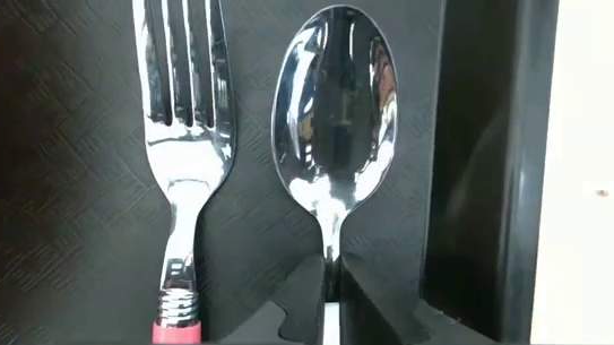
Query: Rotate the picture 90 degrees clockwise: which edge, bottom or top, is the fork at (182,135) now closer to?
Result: top
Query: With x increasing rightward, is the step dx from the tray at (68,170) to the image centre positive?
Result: yes
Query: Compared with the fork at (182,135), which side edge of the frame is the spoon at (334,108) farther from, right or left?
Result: left
